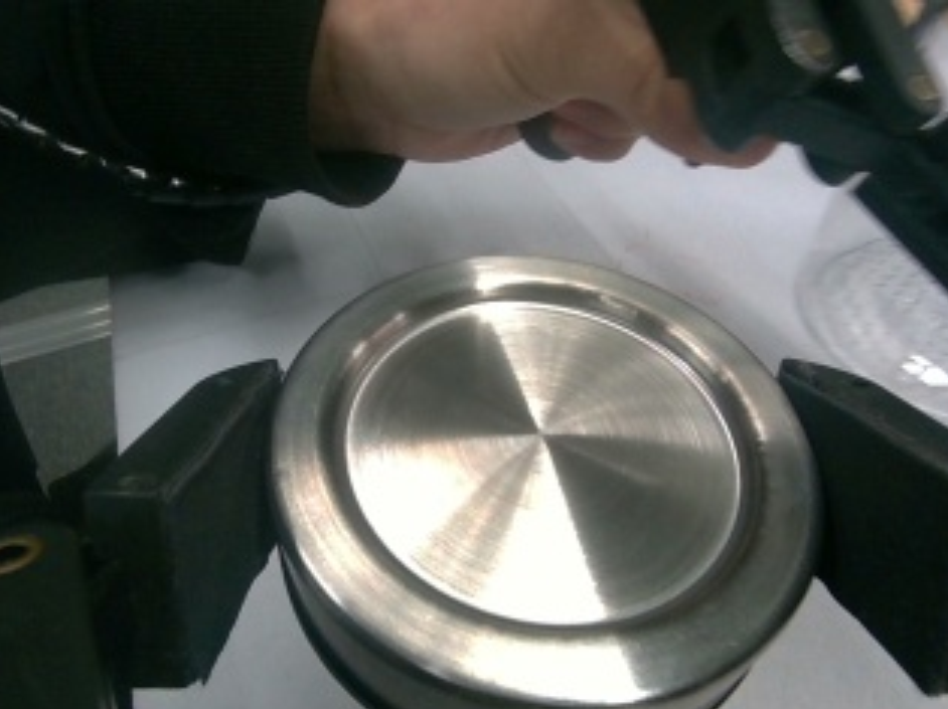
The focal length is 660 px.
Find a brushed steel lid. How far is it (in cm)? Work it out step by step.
Pixel: (544, 478)
Endpoints: (276, 488), (813, 488)
Size in pixels = 813 - 276 = 537 px
Actual size ≈ 6.3 cm
Depth = focal length * actual size / size in pixels = 660 * 6.3 / 537 = 7.7 cm
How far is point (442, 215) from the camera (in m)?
0.302
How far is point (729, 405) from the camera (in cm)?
8.5
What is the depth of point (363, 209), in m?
0.304
